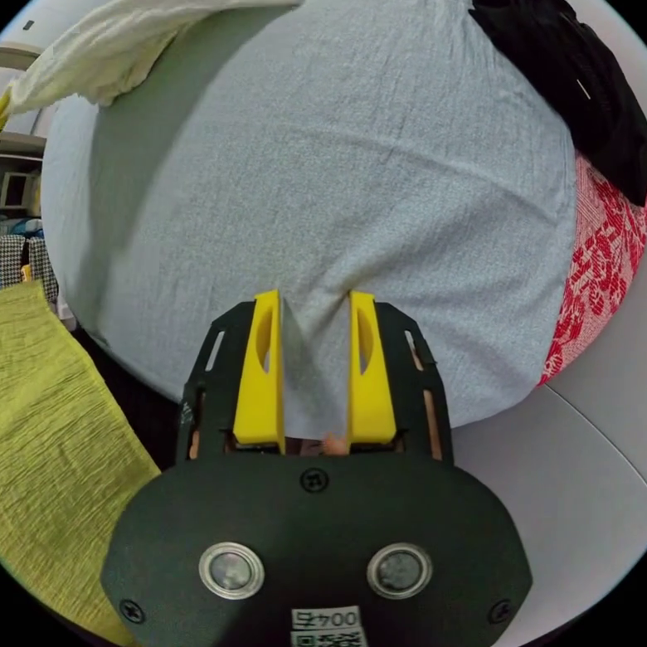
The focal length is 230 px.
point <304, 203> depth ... 9.0 inches.
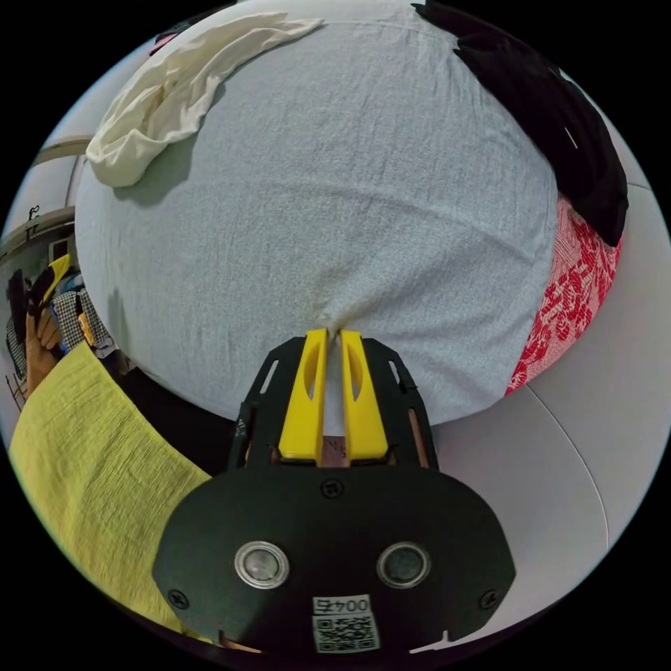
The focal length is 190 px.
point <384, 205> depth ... 7.1 inches.
